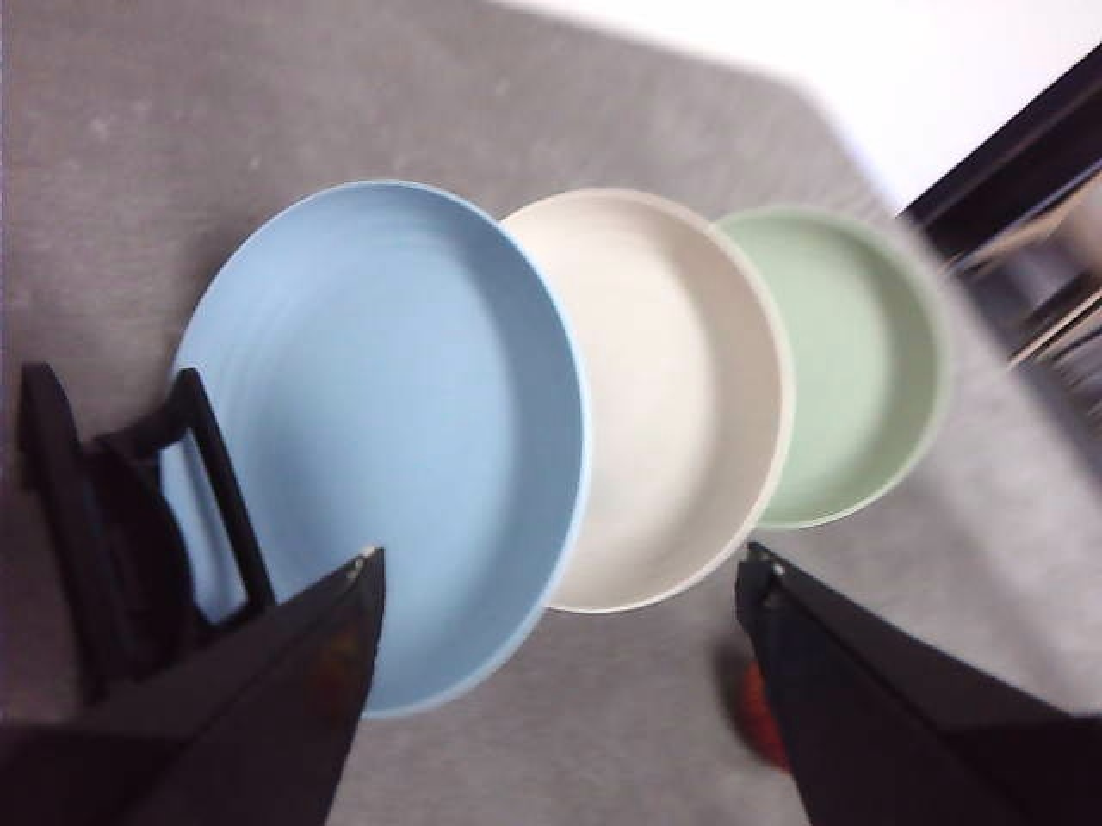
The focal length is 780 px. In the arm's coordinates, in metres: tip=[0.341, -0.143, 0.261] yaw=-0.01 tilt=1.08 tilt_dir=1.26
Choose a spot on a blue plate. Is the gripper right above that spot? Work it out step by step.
Blue plate: pixel (388, 432)
Spot straight below the gripper: (260, 824)
Offset right in the image ≈ 0.003 m
Offset up in the image ≈ 0.128 m
Image right, in the arm's axes = (cos(yaw), sin(yaw)) = (cos(-0.01), sin(-0.01)) = (1.000, -0.010)
Image up, in the arm's axes = (-sin(yaw), cos(yaw)) = (0.010, 1.000)
Move = offset right · image right + offset up · image up = 0.003 · (1.000, -0.010) + 0.128 · (0.010, 1.000) = (0.004, 0.128) m
Target = tip + move = (0.341, -0.143) + (0.004, 0.128) = (0.345, -0.015) m
Distance to move = √(0.004² + 0.128²) = 0.128 m
Lined up (within 0.02 m)? 0.128 ≥ 0.02, so no
